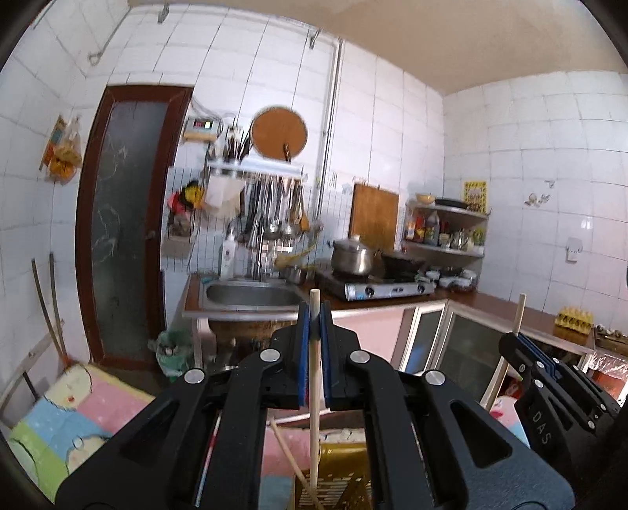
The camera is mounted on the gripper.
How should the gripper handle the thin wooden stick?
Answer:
Hold it with a gentle, steady grip so it neither snaps nor slips.
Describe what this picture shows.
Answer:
It shows a white-tiled kitchen with a sink, a stove and hanging utensils, seen past black gripper fingers with a thin wooden stick between them.
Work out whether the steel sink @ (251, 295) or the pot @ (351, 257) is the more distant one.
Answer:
The pot.
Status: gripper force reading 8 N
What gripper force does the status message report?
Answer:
The reported gripper force is 8 N.
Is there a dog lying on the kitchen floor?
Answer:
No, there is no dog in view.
